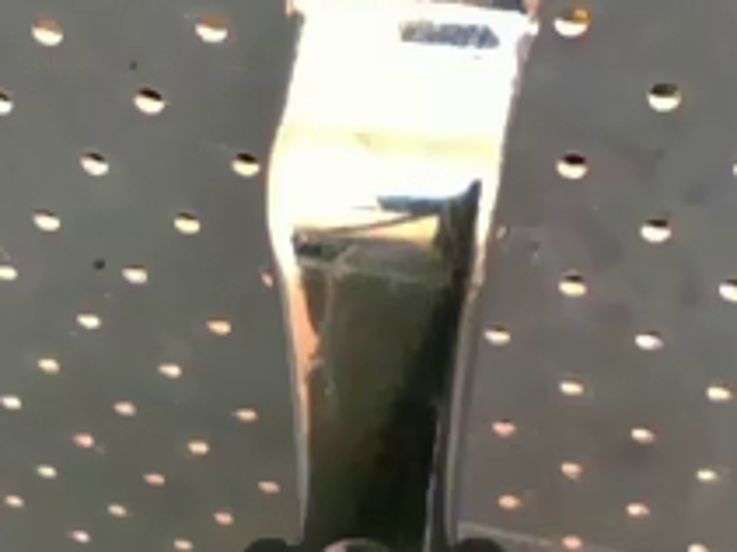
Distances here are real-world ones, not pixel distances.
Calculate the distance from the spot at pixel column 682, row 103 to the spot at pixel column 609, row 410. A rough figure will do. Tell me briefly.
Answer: Just about 7cm.
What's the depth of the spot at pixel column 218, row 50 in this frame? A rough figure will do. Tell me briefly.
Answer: 17cm, roughly.
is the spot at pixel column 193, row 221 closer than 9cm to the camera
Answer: no
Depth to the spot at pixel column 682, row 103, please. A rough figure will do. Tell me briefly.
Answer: It's 16cm away.
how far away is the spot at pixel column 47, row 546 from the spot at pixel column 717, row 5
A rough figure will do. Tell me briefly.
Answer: Around 21cm.
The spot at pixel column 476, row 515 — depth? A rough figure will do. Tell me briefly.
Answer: Its depth is about 25cm.
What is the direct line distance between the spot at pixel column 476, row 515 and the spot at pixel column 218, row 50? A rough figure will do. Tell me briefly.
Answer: Best guess: 12cm.
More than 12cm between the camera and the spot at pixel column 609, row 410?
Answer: yes
